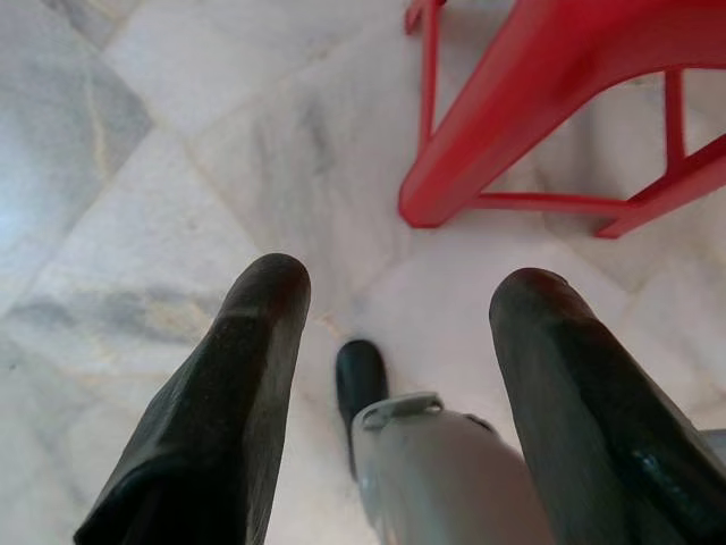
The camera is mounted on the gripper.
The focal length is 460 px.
Input: Give the depth of the surface at (24, 464) relative to the camera.
a) 130 centimetres
b) 61 centimetres
Output: b) 61 centimetres
Input: Okay, how far behind the surface at (306, 281) does the surface at (301, 433) sit?
a) 73 centimetres
b) 52 centimetres
Output: b) 52 centimetres
Input: Could you estimate how far the surface at (92, 266) is from the camera?
a) 63 centimetres
b) 106 centimetres
Output: a) 63 centimetres
Input: How far does the surface at (155, 221) lie from the point of view of this shot?
a) 64 centimetres
b) 99 centimetres
Output: a) 64 centimetres
Input: Tell me the distance from the viewpoint to the surface at (302, 256).
a) 280 centimetres
b) 135 centimetres
c) 65 centimetres
d) 583 centimetres
Output: c) 65 centimetres
Input: How much is the distance from the surface at (24, 464) to the surface at (155, 221)?
a) 9 centimetres
b) 37 centimetres
c) 18 centimetres
d) 5 centimetres
Output: b) 37 centimetres
Input: What's the distance from my viewpoint to the surface at (396, 60)?
a) 68 centimetres
b) 33 centimetres
c) 16 centimetres
d) 140 centimetres
Output: a) 68 centimetres
